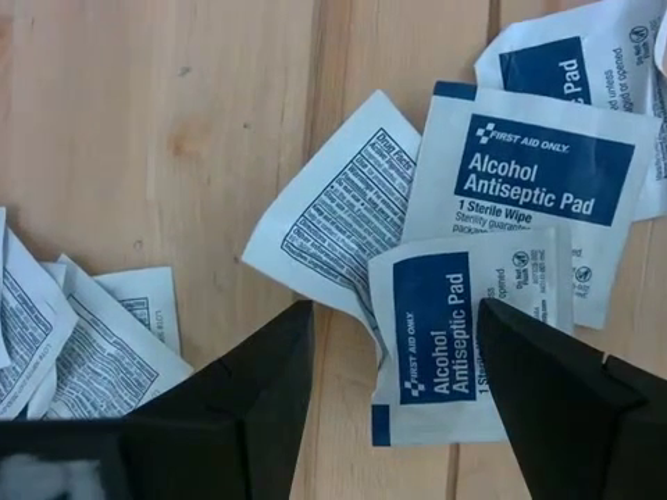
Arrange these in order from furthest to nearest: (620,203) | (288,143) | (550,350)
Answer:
(288,143)
(620,203)
(550,350)

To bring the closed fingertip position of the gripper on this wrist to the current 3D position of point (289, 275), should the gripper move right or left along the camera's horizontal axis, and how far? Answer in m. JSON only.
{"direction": "left", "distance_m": 0.028}

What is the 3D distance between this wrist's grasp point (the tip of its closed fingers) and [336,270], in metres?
0.02

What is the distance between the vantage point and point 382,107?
0.11m

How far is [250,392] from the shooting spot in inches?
2.57

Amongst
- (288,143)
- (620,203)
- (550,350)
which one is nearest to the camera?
(550,350)

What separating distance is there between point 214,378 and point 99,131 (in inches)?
3.60

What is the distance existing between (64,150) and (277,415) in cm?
10.2

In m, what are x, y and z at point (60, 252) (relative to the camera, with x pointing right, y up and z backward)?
(-0.077, -0.001, -0.133)

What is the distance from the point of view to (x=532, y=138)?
0.10 m

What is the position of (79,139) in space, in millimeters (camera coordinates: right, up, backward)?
(-70, 31, -130)

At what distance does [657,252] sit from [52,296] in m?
0.15

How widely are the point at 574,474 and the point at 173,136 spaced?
0.385ft

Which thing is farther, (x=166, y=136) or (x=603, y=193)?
(x=166, y=136)

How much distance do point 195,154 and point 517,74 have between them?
83mm

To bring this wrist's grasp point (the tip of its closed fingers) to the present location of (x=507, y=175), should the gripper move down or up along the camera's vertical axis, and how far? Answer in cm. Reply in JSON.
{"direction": "up", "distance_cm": 3.5}

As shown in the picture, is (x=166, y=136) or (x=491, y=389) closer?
(x=491, y=389)

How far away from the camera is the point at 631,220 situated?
3.79 inches

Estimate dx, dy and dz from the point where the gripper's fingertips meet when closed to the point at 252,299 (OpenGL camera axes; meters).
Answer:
(-0.039, 0.005, -0.013)

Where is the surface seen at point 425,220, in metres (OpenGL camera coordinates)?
(0.022, 0.007, -0.105)

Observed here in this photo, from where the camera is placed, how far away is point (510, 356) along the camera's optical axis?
0.285 feet

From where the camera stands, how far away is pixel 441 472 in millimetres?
113

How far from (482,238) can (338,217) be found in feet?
0.11

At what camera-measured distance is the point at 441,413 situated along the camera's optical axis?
0.352 ft

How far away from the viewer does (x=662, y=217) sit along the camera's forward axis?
3.89 inches

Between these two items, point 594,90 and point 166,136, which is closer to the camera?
point 594,90

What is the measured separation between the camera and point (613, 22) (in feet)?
0.32
